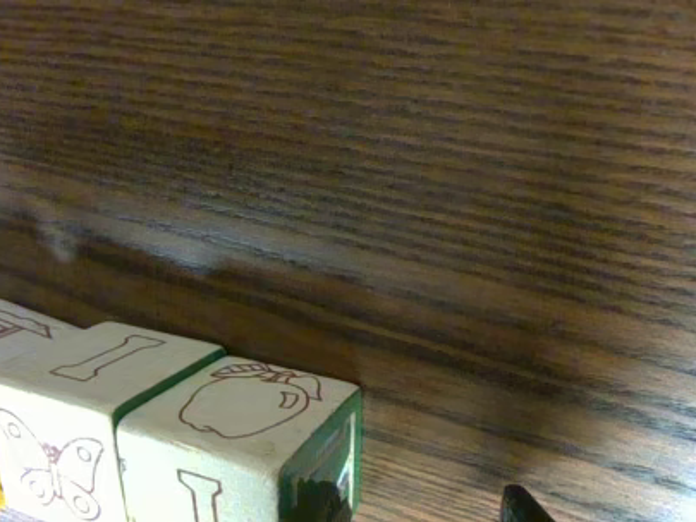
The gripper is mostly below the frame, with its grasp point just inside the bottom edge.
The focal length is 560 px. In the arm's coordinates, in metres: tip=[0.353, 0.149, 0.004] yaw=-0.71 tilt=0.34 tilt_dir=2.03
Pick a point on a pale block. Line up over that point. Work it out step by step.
Pale block: pixel (251, 430)
Spot straight below the gripper: (437, 468)
Offset right in the image ≈ -0.024 m
Offset up in the image ≈ 0.017 m
Image right, in the arm's axes = (cos(yaw), sin(yaw)) = (cos(-0.71), sin(-0.71)) = (0.758, -0.652)
Image up, in the arm's axes = (-sin(yaw), cos(yaw)) = (0.652, 0.758)
Move = offset right × image right + offset up × image up = -0.024 × (0.758, -0.652) + 0.017 × (0.652, 0.758) = (-0.007, 0.029) m
Target = tip + move = (0.353, 0.149) + (-0.007, 0.029) = (0.346, 0.178) m
Length of the move = √((-0.007)² + 0.029²) = 0.030 m
Lined up already (within 0.02 m)? 0.030 ≥ 0.02, so no
